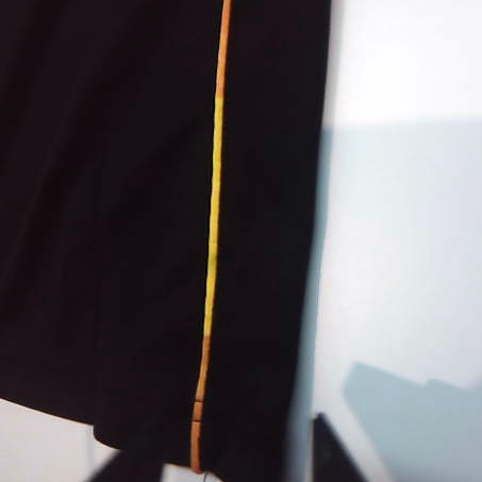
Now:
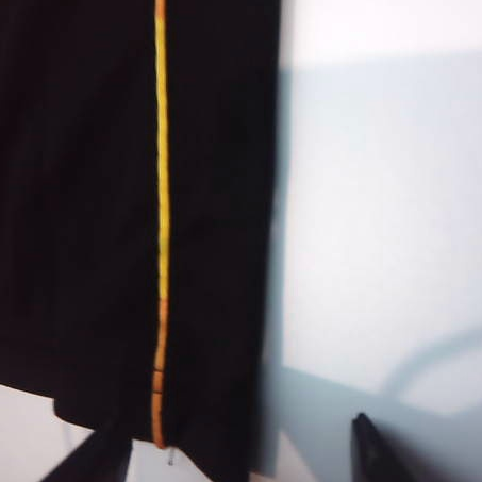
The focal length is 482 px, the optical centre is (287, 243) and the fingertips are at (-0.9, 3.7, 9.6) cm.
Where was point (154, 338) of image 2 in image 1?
[197, 372]
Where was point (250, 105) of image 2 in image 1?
[295, 163]
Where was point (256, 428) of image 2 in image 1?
[284, 456]
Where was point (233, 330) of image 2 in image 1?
[268, 367]
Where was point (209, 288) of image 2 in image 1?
[248, 328]
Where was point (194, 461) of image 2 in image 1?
out of view
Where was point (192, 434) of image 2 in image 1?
[226, 460]
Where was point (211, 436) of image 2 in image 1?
[245, 461]
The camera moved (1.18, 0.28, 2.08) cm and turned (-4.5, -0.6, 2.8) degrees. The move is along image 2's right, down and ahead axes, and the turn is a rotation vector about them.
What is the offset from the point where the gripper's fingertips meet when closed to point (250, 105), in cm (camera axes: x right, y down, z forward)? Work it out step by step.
Same point in image 1: (295, 163)
Lens distortion: small
Without the rotation = (295, 163) rotated by (4.5, 0.6, -2.8) degrees = (295, 123)
Disparity in x = 295 - 250 = 45 px
Pixels from centre = 295 - 287 = 8 px
Depth = (focal length * move right - pixels from centre * move ahead) / disparity = (482 * 1.18 - 8 * 2.08) / 45 = (568.76 - 16.64) / 45 = 552.12 / 45 = 12.3 cm
Right of the camera = (x - centre x) * depth / focal length = (250 - 287) * 12.3 / 482 = -0.9 cm
Down from the camera = (y - centre y) * depth / focal length = (105 - 243) * 12.3 / 482 = -3.5 cm
Offset = (right, down, depth) - fingertips = (-0.9, -3.5, 12.3) - (-0.9, 3.7, 9.6) = (0.0, -7.2, 2.7) cm
Would the fingertips close on that exact spot? no
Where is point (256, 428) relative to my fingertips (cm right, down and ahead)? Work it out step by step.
Same point in image 1: (284, 456)
Lens distortion: small
Without the rotation = (284, 456) rotated by (4.5, 0.6, -2.8) degrees = (298, 412)
Disparity in x = 298 - 256 = 42 px
Pixels from centre = 298 - 287 = 11 px
Depth = (focal length * move right - pixels from centre * move ahead) / disparity = (482 * 1.18 - 11 * 2.08) / 42 = (568.76 - 22.88) / 42 = 545.88 / 42 = 13.0 cm
Right of the camera = (x - centre x) * depth / focal length = (256 - 287) * 13.0 / 482 = -0.8 cm
Down from the camera = (y - centre y) * depth / focal length = (428 - 243) * 13.0 / 482 = 5.0 cm
Offset = (right, down, depth) - fingertips = (-0.8, 5.0, 13.0) - (-0.9, 3.7, 9.6) = (0.1, 1.3, 3.4) cm
Would the fingertips close on that exact spot? no
